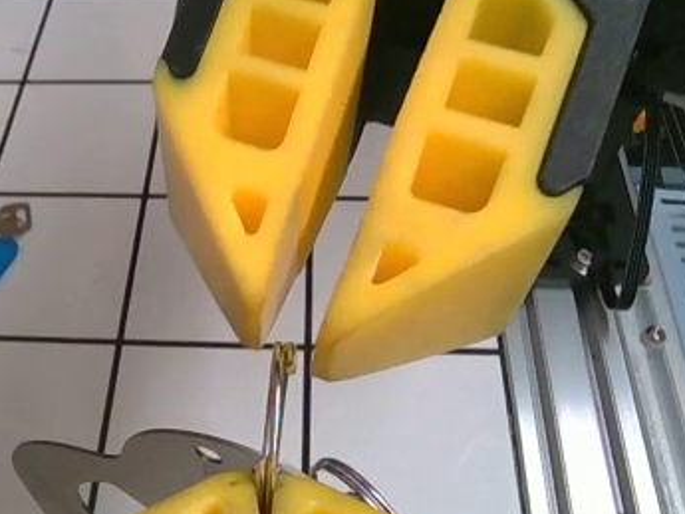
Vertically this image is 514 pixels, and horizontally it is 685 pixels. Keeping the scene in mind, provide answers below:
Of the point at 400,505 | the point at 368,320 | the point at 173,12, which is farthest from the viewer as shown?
the point at 173,12

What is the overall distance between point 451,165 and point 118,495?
308mm

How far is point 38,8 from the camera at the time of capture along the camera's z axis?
563 mm

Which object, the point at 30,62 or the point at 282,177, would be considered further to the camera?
the point at 30,62

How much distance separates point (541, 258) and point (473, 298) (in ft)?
0.036

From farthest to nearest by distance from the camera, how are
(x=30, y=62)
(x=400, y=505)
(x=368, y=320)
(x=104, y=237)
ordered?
(x=30, y=62) > (x=104, y=237) > (x=400, y=505) > (x=368, y=320)

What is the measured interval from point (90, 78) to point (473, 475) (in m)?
0.355

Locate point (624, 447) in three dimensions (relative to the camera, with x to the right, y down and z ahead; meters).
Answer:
(0.133, 0.090, 0.393)

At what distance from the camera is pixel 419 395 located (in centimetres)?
40.3

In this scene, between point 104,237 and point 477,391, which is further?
point 104,237

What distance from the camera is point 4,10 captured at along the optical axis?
0.561 meters

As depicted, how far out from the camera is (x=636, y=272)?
0.432m

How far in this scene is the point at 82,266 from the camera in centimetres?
43.5

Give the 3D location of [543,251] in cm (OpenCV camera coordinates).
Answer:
(2.7, -0.1, 11.1)

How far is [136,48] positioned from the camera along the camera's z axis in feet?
1.774

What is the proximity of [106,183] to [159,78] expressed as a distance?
38.0cm

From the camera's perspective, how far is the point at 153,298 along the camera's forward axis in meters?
0.426

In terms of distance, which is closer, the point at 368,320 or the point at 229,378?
the point at 368,320

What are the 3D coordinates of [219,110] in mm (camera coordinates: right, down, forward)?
(-18, -21, 110)

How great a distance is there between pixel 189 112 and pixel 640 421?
35.1 cm

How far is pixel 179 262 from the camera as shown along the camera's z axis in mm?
439

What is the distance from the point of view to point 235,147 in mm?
107

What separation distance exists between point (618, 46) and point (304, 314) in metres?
0.325
